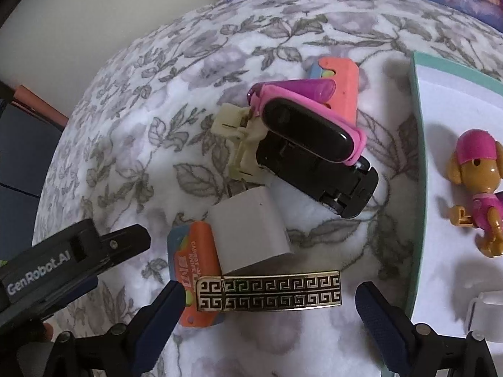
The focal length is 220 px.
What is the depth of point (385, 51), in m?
0.140
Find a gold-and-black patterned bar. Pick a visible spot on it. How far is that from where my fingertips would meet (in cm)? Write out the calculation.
Where the fingertips would meet: pixel (271, 280), depth ~ 12.9 cm
Gold-and-black patterned bar: pixel (271, 292), depth ~ 11.0 cm
Forward = object depth - fingertip depth = 11.0 - 12.9 = -1.9 cm
Right of the fingertips ~ 0.0 cm
Down from the fingertips ~ 0.1 cm
Straight-line distance = sqrt(forward**2 + right**2 + down**2) = sqrt((-1.9)**2 + 0.0**2 + 0.1**2) = 1.9 cm
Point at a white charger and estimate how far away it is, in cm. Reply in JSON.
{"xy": [247, 236], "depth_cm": 11.8}
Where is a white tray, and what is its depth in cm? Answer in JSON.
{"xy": [436, 218], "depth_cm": 10.8}
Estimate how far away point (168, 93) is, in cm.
20.5
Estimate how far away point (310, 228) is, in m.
0.134
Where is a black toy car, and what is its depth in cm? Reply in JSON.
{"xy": [323, 178], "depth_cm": 11.4}
